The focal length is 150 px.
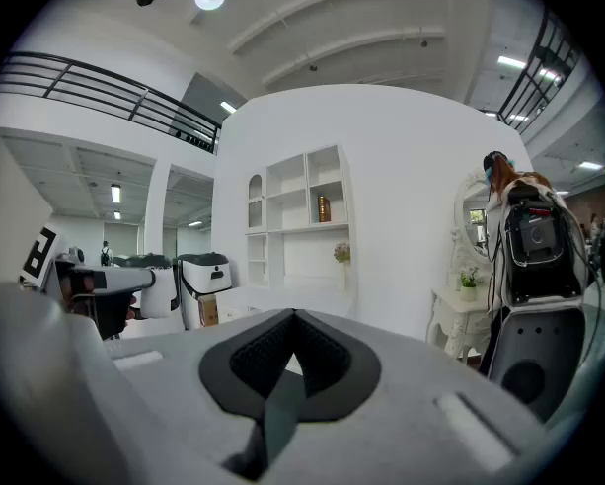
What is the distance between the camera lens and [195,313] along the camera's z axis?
1195mm

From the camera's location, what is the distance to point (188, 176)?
6.485 ft

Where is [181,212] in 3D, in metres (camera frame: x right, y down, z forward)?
(-3.757, -0.894, 3.796)

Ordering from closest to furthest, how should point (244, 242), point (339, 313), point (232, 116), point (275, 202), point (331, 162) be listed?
1. point (339, 313)
2. point (331, 162)
3. point (275, 202)
4. point (244, 242)
5. point (232, 116)

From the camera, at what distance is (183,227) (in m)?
5.12

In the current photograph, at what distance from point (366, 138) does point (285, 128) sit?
0.94 m

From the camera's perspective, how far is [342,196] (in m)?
1.21

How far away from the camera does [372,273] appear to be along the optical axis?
1.11 meters

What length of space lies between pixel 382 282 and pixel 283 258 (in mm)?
916

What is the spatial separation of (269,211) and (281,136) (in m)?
0.96

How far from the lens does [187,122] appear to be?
70.99 inches

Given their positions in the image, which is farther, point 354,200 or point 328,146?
point 354,200

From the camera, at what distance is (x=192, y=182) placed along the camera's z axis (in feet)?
7.26

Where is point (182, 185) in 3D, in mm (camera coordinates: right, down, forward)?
(-2259, -1062, 2225)

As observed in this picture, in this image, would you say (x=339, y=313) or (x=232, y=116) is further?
(x=232, y=116)

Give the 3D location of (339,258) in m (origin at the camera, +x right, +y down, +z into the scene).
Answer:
(0.279, 0.121, 1.121)

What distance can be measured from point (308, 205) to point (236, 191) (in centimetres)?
123.8

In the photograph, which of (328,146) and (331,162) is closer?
(328,146)

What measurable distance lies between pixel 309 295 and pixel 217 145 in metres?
2.89

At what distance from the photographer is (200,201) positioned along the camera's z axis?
313.6 centimetres

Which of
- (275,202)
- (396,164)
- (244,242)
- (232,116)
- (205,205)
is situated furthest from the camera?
(205,205)

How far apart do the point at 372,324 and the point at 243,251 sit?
5.119 feet

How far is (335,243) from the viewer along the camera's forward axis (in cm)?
125.3
